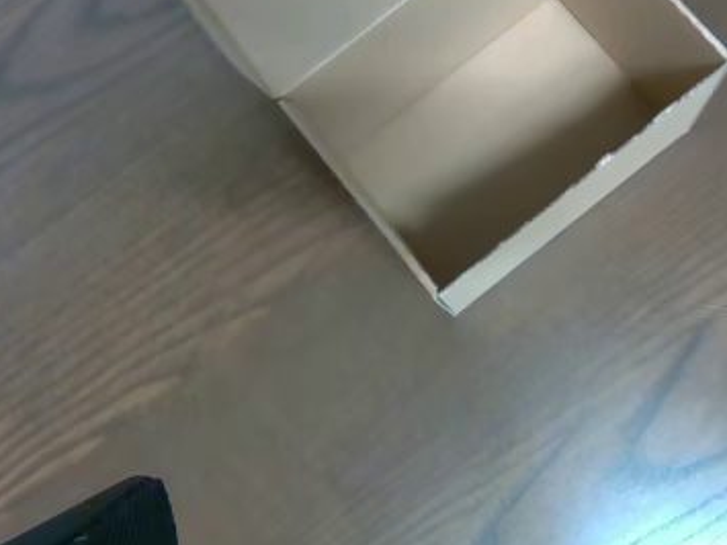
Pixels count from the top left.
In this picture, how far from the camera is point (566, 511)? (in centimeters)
Roughly 38.4 cm.

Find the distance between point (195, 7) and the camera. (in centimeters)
Close to 38.6 cm.

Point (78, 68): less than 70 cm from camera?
Yes.

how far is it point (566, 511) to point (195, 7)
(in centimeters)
Around 35.9 cm, point to point.

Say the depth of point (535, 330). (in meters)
Around 0.405 m.

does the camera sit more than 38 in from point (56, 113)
No.

